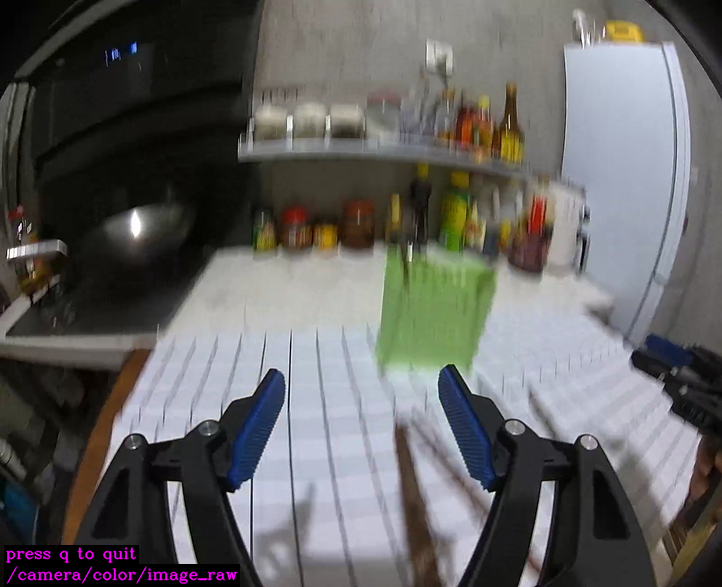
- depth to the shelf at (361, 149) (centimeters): 55
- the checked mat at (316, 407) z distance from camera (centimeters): 29
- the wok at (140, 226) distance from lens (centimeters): 56
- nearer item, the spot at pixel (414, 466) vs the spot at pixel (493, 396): spot at pixel (414, 466)
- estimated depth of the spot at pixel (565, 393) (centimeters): 31
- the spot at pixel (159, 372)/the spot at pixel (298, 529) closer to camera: spot at pixel (298, 529)
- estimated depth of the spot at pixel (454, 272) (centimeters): 37
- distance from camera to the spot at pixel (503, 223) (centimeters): 74
